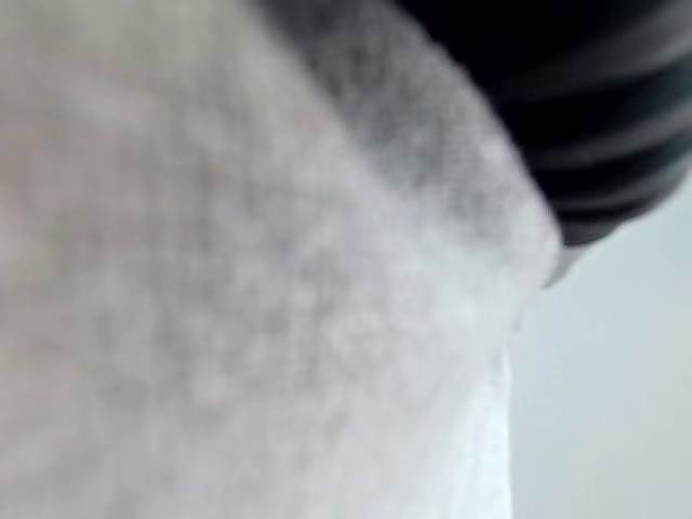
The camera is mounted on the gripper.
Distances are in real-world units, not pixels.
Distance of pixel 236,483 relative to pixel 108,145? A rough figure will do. 46 mm
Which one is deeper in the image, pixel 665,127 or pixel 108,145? Pixel 665,127
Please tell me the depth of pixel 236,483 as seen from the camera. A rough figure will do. 44 mm
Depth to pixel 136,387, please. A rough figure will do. 38 mm
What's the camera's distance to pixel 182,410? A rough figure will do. 40 mm
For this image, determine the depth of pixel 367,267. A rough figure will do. 51 mm
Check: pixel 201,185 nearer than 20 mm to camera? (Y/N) N
